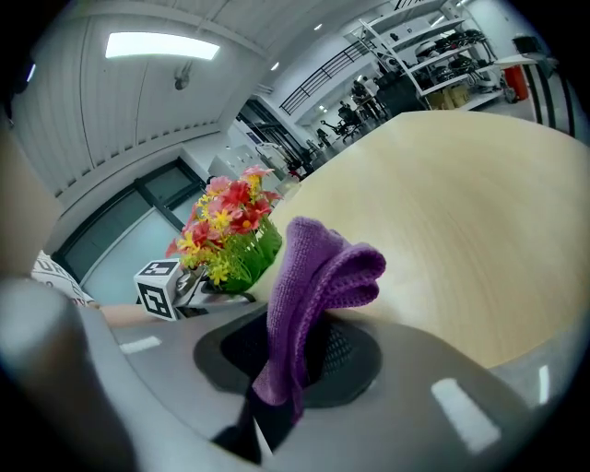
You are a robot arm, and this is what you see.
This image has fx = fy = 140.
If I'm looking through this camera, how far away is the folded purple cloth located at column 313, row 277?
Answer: 7 cm, roughly.
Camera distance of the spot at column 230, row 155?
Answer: About 212 cm from the camera.
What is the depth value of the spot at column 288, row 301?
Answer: I'd estimate 6 cm.
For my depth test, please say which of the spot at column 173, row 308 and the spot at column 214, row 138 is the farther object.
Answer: Probably the spot at column 214, row 138.
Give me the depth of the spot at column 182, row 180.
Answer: Looks like 223 cm.
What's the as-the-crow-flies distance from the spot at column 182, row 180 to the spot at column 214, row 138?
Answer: Best guess: 119 cm.
